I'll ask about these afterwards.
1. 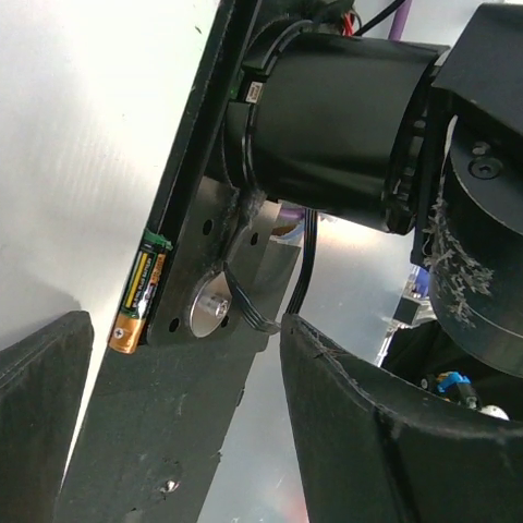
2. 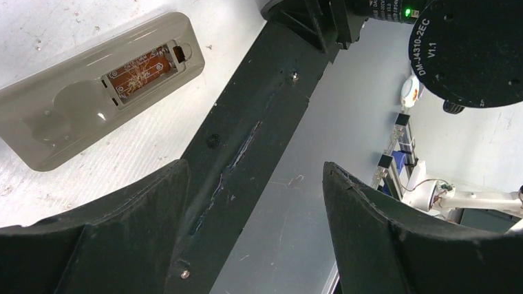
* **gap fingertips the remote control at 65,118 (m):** 0.112
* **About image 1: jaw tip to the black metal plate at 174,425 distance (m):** 0.100
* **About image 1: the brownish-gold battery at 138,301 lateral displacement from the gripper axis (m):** left: 0.016
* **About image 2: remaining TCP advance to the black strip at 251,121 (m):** 0.126
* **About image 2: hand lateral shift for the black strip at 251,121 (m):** left: 0.012
